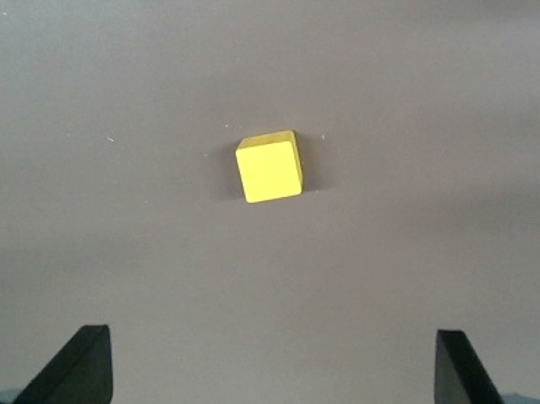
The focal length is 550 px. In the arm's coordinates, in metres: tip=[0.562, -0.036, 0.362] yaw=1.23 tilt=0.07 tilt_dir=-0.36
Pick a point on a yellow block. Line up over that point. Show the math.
Yellow block: pixel (270, 167)
Where the gripper would land: (299, 132)
Gap right in the picture ≈ -0.024 m
Gap up in the picture ≈ -0.021 m
Picture right, in the arm's axes = (cos(yaw), sin(yaw)) = (cos(1.23), sin(1.23)) = (0.334, 0.942)
Picture up, in the arm's axes = (-sin(yaw), cos(yaw)) = (-0.942, 0.334)
Move = gap right * picture right + gap up * picture up = -0.024 * (0.334, 0.942) + (-0.021) * (-0.942, 0.334) = (0.012, -0.030) m
Target = tip + move = (0.562, -0.036) + (0.012, -0.030) = (0.574, -0.066) m
Distance to move = sqrt(0.012^2 + (-0.030)^2) = 0.032 m
Lined up before the move (within 0.02 m)? 0.032 >= 0.02, so no
